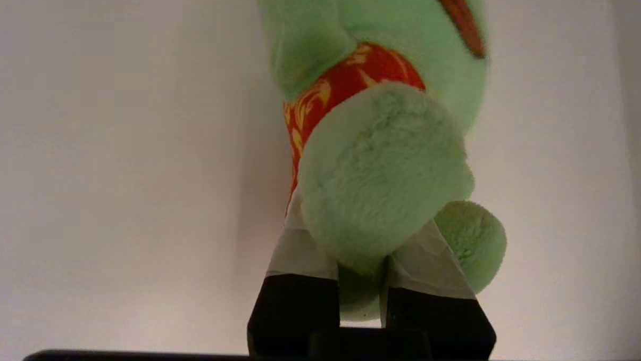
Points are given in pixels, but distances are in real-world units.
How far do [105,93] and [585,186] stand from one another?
0.291m

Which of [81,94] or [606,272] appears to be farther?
[606,272]

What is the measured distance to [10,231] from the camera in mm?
149

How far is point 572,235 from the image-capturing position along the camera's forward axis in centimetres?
21.7

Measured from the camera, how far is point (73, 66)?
165mm

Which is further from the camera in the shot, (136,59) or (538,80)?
(538,80)

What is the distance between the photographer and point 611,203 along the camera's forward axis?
228mm

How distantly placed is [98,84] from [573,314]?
11.73 inches

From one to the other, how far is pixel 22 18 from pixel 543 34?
0.310m

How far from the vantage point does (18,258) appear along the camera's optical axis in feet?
0.488

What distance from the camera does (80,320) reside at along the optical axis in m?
0.151

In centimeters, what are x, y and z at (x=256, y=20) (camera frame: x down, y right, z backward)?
(-8.9, -3.6, -19.1)

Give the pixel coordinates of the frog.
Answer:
[383,163]

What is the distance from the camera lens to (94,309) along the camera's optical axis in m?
0.152

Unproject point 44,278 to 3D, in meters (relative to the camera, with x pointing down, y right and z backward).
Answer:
(0.043, -0.122, -0.150)

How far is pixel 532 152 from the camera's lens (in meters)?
0.220

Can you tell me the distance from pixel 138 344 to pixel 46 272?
0.168ft
